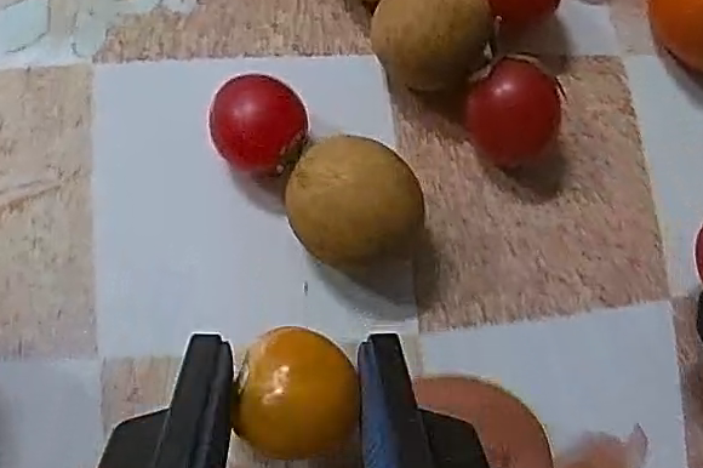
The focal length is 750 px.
Trimming the picture from its left side, which would disappear sooner: the red tomato at (514,100) or the yellow tomato at (298,395)?
A) the yellow tomato
B) the red tomato
Answer: A)
If this image were projected onto a thin screen and watched from in front of the screen, would the red tomato at (514,100) appear to the right or left of the yellow tomato at (298,395)?
A) left
B) right
Answer: B)
After rotating the image 180 degrees, would the yellow tomato at (298,395) be shown lower than the red tomato at (514,100)?
A) no
B) yes
Answer: A)
